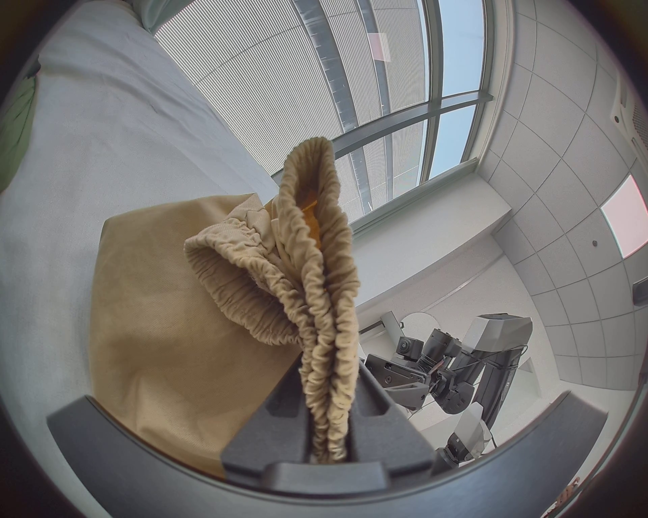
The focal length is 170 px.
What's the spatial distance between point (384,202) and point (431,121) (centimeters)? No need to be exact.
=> 109 centimeters
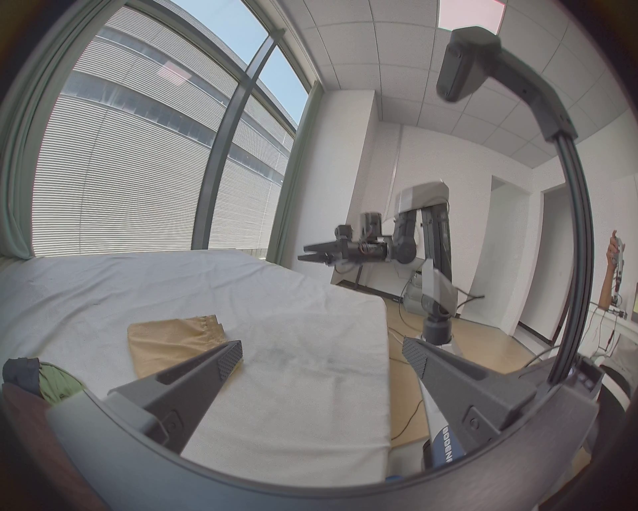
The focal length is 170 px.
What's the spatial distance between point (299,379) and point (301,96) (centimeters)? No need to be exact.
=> 308 centimeters
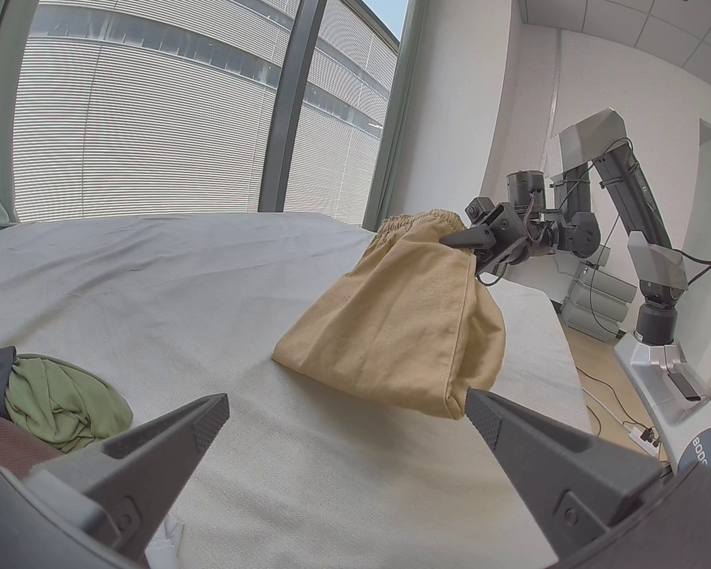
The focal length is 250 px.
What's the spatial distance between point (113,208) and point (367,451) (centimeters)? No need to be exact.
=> 124 centimeters
